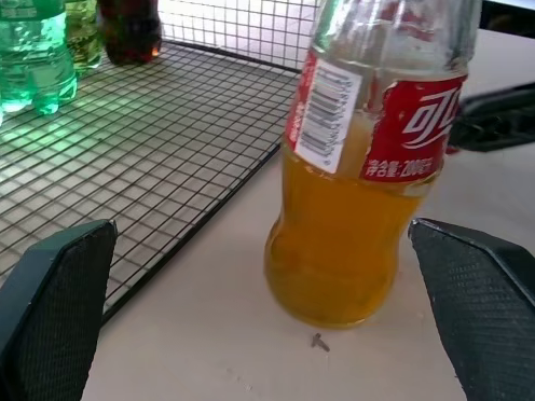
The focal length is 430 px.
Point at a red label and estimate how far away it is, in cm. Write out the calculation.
Pixel: (412, 132)
Opposite edges: (397, 181), (426, 82)
Span in pixels = √((426 − 397)² + (181 − 82)²) = 103 px
True span ≈ 3.5 cm
Depth = focal length × true span / span in pixels = 430 × 3.5 / 103 = 14.6 cm
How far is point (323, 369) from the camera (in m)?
0.170
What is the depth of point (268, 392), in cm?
16.2
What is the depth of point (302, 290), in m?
0.191
